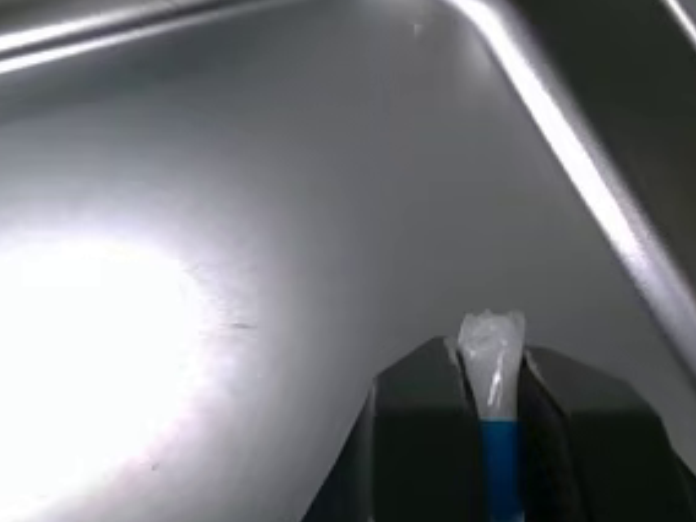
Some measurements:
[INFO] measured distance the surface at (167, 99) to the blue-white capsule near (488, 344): 8.2cm
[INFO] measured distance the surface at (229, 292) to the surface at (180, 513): 3.3cm
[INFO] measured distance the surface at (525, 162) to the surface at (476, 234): 1.8cm
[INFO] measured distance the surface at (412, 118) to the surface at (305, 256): 3.4cm
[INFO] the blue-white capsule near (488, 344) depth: 9.8cm
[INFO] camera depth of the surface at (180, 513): 12.6cm
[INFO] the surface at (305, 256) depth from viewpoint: 14.8cm
